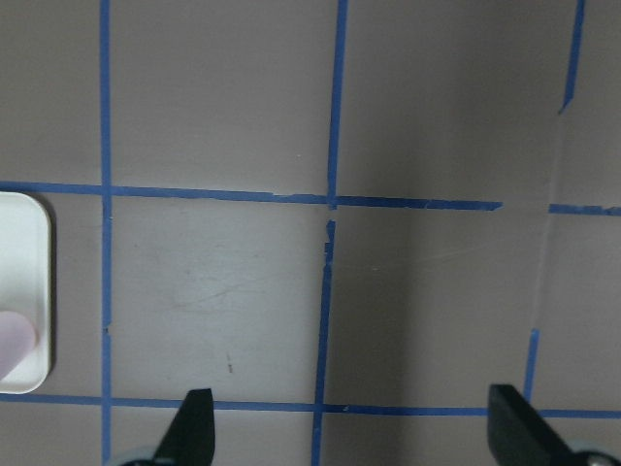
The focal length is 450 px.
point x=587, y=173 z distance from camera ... 48.5 centimeters
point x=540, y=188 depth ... 48.7 centimeters
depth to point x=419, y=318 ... 50.5 centimeters
